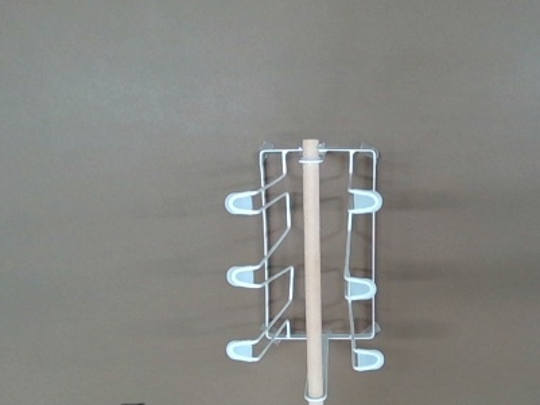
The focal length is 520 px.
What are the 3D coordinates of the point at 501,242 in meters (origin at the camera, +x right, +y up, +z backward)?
(0.276, -0.047, -0.592)

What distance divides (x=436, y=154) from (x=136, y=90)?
13.84 inches

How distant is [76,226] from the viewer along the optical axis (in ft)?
2.162

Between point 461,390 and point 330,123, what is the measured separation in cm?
37.1

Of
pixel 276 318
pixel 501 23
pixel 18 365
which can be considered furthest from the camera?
pixel 18 365

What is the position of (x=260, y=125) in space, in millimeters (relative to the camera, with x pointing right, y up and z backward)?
(-9, 87, -614)

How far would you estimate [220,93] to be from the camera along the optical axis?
61.5cm

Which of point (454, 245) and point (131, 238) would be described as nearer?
point (454, 245)

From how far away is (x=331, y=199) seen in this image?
2.003 ft

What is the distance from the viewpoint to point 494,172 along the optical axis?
0.583m

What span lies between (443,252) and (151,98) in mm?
384

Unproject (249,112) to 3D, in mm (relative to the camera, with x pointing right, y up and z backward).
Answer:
(-21, 102, -613)

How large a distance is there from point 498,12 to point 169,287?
497 millimetres

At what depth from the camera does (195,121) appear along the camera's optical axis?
2.044 ft

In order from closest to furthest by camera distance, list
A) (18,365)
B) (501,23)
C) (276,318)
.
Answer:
(501,23) → (276,318) → (18,365)

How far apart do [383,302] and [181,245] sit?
25.4 cm

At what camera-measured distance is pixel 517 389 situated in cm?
61.2

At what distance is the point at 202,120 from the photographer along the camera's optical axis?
0.622 meters

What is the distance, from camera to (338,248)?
618mm

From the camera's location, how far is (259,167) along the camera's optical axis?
618 mm

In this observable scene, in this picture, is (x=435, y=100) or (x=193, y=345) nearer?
(x=435, y=100)

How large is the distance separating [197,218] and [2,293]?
0.879ft

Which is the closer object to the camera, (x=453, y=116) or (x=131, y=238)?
(x=453, y=116)
